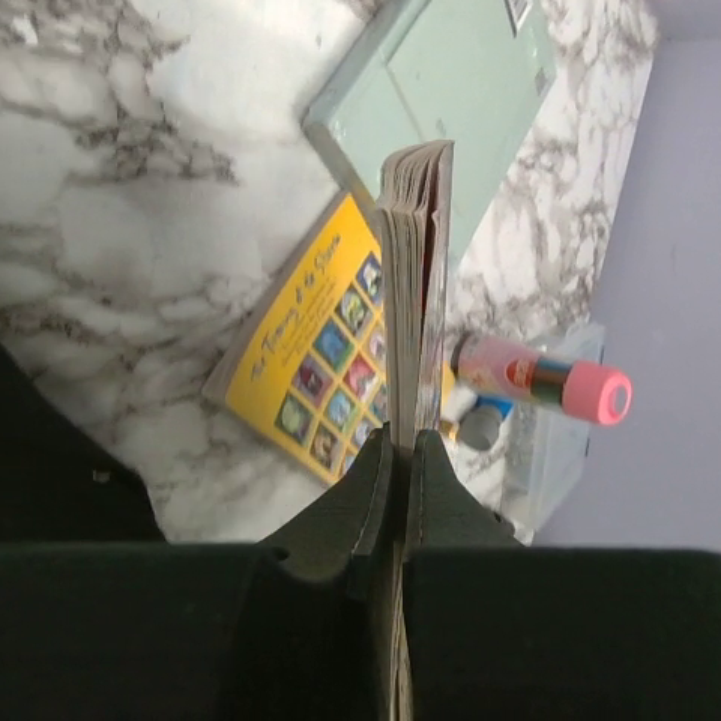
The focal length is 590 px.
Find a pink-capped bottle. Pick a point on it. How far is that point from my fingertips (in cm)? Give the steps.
Where the fingertips would meet: at (407, 442), depth ≈ 14.9 cm
Pink-capped bottle: at (497, 367), depth ≈ 44.6 cm
Forward = object depth - fingertip depth = 44.6 - 14.9 = 29.7 cm
Right of the fingertips ≈ 5.5 cm
Down from the fingertips ≈ -1.9 cm
Straight-line distance = √(forward² + right² + down²) = √(29.7² + 5.5² + (-1.9)²) = 30.3 cm
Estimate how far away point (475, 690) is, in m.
0.03
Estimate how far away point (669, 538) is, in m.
0.72
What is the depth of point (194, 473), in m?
0.28
